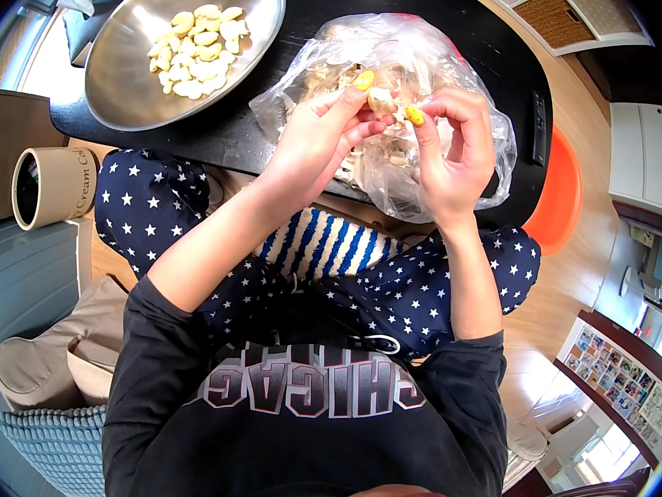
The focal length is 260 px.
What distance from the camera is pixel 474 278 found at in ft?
0.785

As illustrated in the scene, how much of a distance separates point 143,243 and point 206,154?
0.132 meters

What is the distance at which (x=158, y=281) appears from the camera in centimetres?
22.1

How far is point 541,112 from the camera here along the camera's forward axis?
308 millimetres

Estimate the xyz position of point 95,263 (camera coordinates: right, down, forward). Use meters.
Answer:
(-0.895, 0.045, 0.664)

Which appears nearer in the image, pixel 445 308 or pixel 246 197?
pixel 246 197

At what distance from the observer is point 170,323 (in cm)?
22.6

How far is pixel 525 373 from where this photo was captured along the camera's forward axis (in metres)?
1.397

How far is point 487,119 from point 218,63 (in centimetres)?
30.6

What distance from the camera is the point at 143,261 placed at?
247mm

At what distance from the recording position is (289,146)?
0.181 m

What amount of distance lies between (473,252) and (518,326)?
1.248 meters

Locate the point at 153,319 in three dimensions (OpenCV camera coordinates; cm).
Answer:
(-18.5, 7.2, 21.4)

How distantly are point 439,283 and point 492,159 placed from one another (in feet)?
0.789

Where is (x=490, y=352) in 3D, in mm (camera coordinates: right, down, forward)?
(203, 129, 261)

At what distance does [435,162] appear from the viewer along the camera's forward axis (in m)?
0.171

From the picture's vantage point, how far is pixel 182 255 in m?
0.215

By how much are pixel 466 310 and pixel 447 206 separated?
14.9 cm

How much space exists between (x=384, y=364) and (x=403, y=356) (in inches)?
7.02
